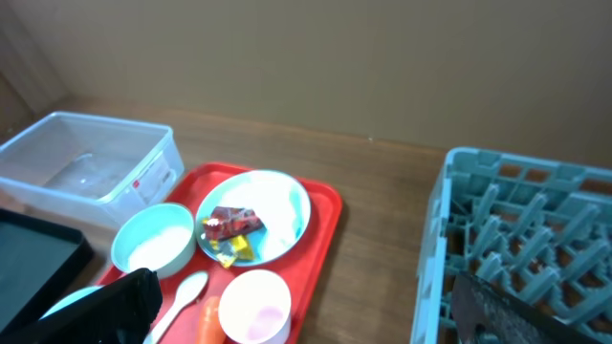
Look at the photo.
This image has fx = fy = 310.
Query: What's the depth of pixel (473,144) in this frame? Give it in metres.
Result: Pixel (473,144) sits about 0.556 metres away.
Query: From where this photo was taken, how far away is pixel (441,238)? Give it in metres.
Result: Somewhere near 0.343 metres.
Query: Work out how far pixel (294,204) is from the camera's viewpoint. Give it in metres.
Result: The depth is 0.508 metres.
Query: Is pixel (237,330) more distant from the camera than 0.22 metres? Yes or no?
Result: Yes.
Query: Farther one, pixel (469,103) or pixel (23,161)?
Result: Pixel (23,161) lies farther out.
Query: Camera distance of pixel (272,102)? Give it in metres.
Result: Somewhere near 0.657 metres.
